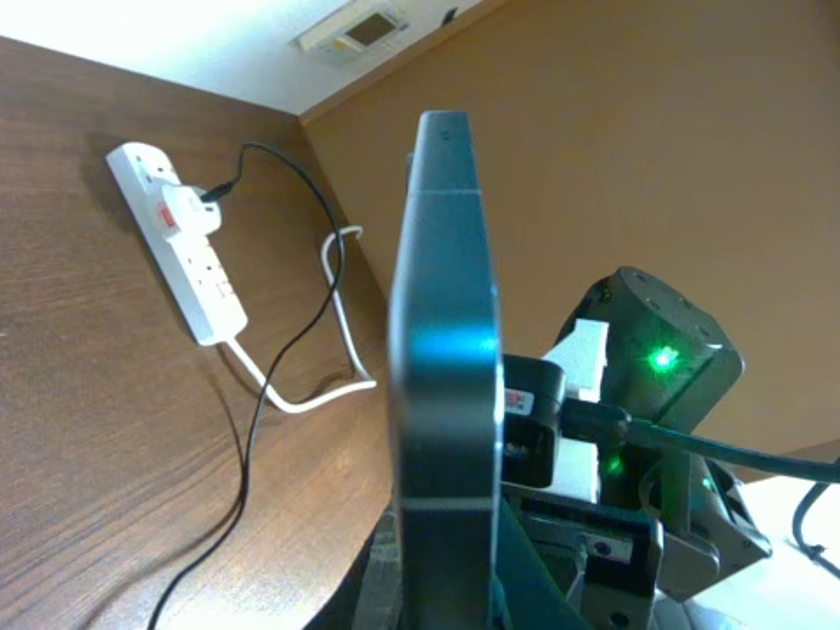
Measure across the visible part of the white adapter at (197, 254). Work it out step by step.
Real size ≈ 20.6 cm
Endpoints: (142, 143), (236, 333)
Apparent size = √((236 - 142)² + (333 - 143)²) = 212 px
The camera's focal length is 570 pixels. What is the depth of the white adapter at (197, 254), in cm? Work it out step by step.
Depth = focal length · real size / apparent size = 570 · 20.6 / 212 = 55.4 cm
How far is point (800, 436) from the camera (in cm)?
85.6
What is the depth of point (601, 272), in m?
0.885
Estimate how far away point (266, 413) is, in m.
0.603
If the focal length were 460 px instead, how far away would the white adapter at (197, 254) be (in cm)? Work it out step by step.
Depth = focal length · real size / apparent size = 460 · 20.6 / 212 = 44.7 cm
